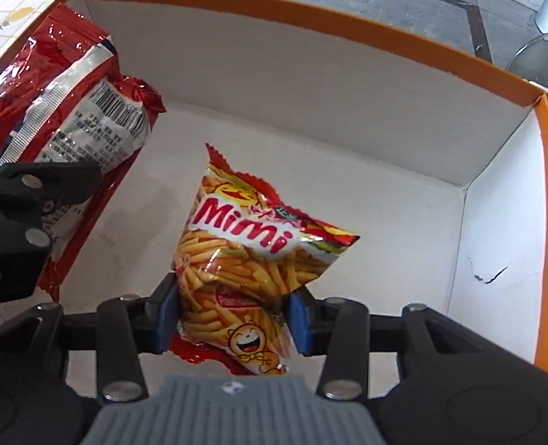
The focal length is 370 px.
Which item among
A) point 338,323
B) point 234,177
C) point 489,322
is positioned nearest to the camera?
point 338,323

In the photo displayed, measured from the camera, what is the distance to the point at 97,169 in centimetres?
13.1

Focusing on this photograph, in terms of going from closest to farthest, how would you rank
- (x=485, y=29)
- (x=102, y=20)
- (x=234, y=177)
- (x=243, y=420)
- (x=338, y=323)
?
1. (x=243, y=420)
2. (x=338, y=323)
3. (x=234, y=177)
4. (x=102, y=20)
5. (x=485, y=29)

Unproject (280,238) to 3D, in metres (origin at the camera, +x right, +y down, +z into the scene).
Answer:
(0.002, 0.005, 0.119)

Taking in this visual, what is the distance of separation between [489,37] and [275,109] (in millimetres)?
1101

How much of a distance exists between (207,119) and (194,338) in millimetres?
188

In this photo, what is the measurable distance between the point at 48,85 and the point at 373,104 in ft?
0.567

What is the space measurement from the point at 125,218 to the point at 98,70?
123 millimetres

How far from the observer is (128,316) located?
89 mm

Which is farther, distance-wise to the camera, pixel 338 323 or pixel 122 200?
pixel 122 200

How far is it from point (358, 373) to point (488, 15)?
1.388 meters

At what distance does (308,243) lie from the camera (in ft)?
0.388

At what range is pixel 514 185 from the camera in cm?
17.5

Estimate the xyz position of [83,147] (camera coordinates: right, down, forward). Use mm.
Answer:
(-75, -29, 133)

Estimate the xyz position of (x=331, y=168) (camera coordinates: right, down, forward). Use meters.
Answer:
(0.040, -0.037, 0.256)

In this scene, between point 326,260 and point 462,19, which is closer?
point 326,260

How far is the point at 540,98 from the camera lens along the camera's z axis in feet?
0.506

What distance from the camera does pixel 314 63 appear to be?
0.195 m

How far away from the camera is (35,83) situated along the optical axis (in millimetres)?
124

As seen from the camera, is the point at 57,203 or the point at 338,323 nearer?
the point at 338,323

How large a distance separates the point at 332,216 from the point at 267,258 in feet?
0.429

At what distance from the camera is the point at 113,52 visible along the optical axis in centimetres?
13.9

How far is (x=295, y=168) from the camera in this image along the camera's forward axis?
255 mm
